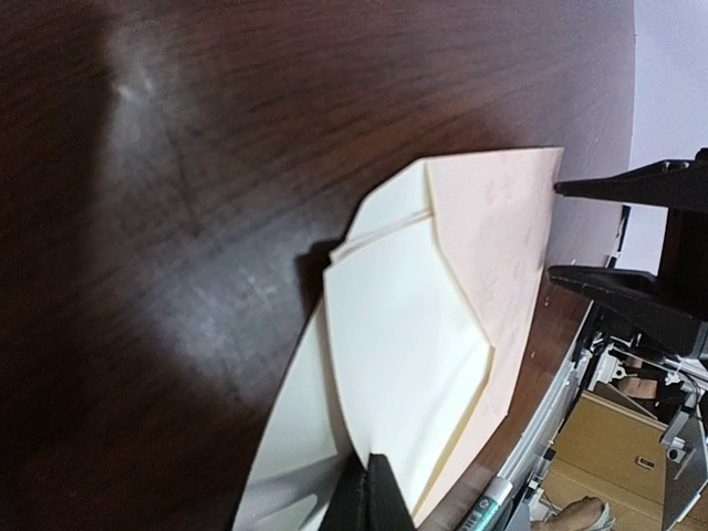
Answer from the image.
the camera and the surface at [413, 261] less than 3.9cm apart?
no
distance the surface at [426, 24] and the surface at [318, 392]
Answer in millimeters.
about 77mm
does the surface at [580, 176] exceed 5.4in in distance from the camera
yes
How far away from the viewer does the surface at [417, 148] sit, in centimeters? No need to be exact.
about 7cm
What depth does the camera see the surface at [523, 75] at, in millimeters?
about 100mm
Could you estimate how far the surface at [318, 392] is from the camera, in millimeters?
about 72mm
